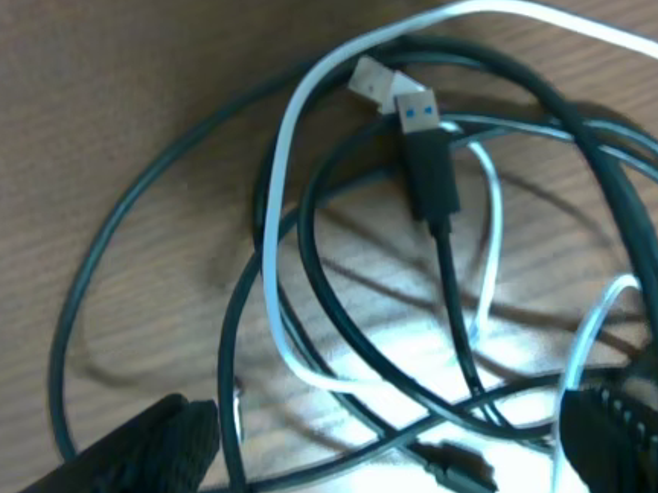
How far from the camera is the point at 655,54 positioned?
6.24 inches

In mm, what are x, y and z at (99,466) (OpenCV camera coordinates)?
(-31, 30, 71)

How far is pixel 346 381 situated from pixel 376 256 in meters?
0.046

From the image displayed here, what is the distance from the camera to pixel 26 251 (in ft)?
0.581

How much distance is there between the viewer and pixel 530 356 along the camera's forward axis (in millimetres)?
175

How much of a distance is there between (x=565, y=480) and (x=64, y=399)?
0.185 m

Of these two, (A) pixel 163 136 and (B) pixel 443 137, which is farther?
(A) pixel 163 136

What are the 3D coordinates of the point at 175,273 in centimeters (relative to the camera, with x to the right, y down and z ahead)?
(-5.2, 0.9, 17.6)

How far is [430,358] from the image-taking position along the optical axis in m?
0.177

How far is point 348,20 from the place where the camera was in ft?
0.534

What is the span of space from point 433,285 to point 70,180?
0.127m

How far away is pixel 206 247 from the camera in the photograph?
0.175m

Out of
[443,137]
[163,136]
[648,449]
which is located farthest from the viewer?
[163,136]

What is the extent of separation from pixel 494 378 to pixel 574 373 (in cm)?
2.9

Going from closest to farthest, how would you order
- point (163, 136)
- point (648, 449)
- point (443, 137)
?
point (648, 449) → point (443, 137) → point (163, 136)

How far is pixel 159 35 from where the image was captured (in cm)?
16.6

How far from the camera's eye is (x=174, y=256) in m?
0.175

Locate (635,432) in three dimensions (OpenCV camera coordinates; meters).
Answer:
(0.048, 0.030, 0.073)

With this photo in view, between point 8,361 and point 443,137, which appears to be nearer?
point 443,137

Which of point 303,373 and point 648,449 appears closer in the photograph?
point 648,449

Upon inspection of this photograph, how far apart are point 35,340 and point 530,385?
17.4 cm

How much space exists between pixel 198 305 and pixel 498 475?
12.8 centimetres

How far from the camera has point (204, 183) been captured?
172 mm
